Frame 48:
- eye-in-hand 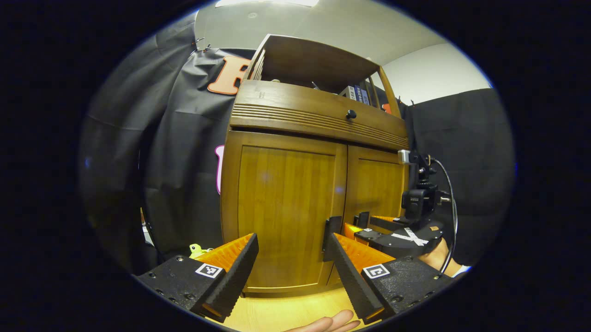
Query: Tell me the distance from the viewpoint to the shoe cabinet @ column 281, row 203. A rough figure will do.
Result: ~29 centimeters
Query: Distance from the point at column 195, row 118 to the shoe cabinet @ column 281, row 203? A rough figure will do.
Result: ~56 centimeters
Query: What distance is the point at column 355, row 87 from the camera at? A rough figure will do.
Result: ~59 centimeters
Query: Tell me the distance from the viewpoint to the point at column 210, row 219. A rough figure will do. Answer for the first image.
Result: ~56 centimeters
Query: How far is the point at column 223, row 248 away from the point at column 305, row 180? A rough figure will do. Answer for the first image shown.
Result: ~23 centimeters
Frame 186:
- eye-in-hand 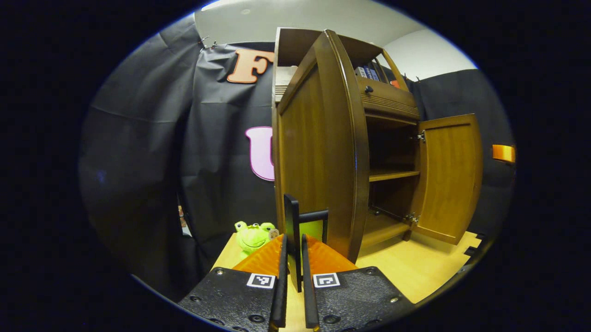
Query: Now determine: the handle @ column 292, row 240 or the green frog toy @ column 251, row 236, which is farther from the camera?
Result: the green frog toy
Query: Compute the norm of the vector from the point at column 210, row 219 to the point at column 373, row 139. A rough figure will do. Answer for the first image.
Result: ~72 centimeters
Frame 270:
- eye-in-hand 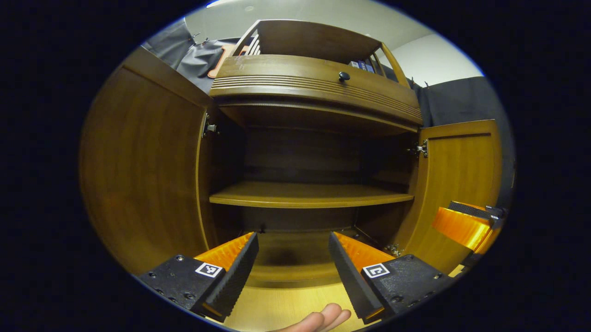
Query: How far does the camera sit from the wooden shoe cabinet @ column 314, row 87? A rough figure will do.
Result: ~25 centimeters
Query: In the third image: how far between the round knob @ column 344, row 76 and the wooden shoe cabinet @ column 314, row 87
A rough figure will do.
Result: ~8 centimeters
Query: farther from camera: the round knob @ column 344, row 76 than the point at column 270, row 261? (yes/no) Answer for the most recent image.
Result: no
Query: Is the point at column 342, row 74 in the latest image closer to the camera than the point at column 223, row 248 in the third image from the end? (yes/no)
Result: no
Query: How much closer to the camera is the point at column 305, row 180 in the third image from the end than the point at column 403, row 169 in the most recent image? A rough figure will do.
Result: 7 centimeters
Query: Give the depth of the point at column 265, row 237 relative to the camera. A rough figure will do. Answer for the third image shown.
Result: ~56 centimeters
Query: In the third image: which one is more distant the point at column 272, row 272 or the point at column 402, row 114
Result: the point at column 272, row 272
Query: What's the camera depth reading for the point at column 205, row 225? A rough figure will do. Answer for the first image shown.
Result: ~54 centimeters
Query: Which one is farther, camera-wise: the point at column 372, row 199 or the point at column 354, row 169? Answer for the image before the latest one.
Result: the point at column 372, row 199
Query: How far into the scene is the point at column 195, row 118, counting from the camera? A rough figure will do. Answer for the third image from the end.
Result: ~50 centimeters
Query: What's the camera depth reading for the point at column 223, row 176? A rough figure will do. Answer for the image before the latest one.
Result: ~61 centimeters
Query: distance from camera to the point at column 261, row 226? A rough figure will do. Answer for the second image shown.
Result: ~43 centimeters
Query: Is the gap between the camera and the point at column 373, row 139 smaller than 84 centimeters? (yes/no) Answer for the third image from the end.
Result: yes
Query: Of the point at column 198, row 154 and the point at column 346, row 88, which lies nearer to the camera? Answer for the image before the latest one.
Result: the point at column 346, row 88
